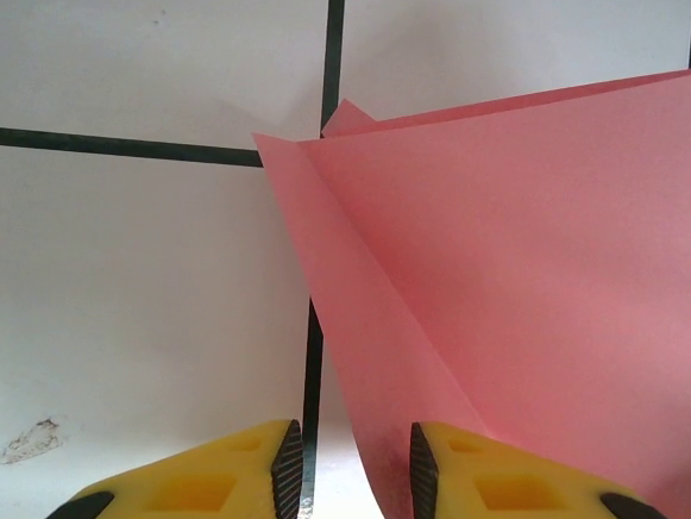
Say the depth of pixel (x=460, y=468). About 7.0 centimeters.
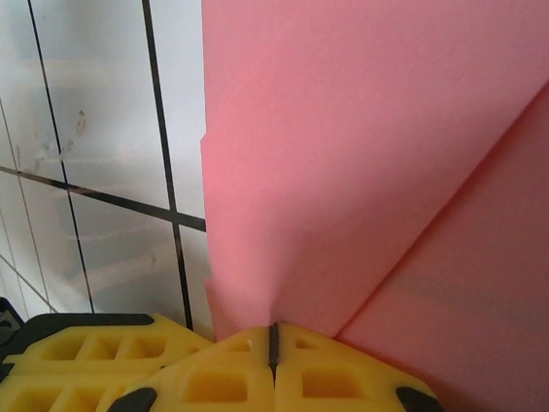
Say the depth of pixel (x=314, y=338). About 8.1 centimeters.
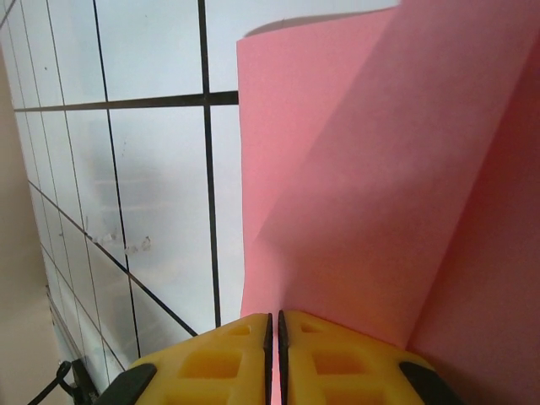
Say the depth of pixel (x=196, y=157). About 12.0 centimeters.
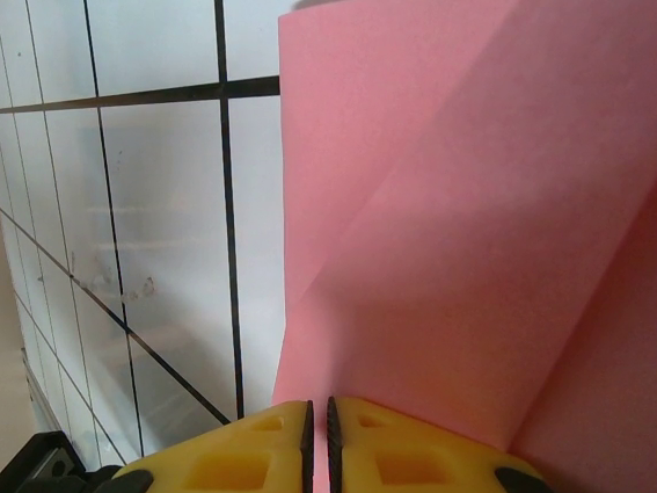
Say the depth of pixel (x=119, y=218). About 18.8 centimeters.
